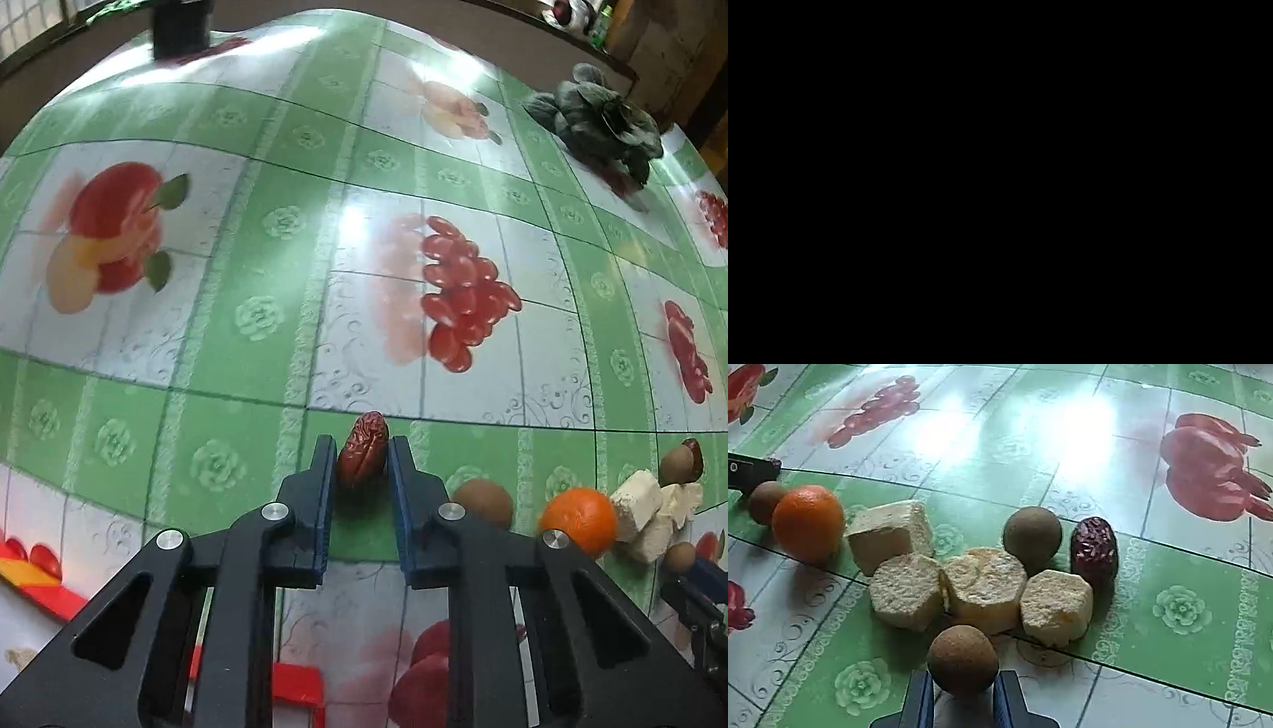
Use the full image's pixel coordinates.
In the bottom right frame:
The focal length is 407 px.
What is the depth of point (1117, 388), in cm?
22.6
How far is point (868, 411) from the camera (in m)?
0.27
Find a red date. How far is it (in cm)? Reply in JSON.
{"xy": [1094, 542], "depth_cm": 14.1}
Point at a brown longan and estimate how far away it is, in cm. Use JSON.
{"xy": [962, 659], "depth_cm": 11.9}
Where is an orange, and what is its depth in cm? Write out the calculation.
Pixel: (807, 523)
Endpoints: (798, 561), (818, 485)
Size in pixels = sqrt((818 - 798)**2 + (561 - 485)**2) = 79 px
True size ~ 3.5 cm
Depth = focal length * true size / size in pixels = 407 * 3.5 / 79 = 18.0 cm
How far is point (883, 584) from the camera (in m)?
0.15
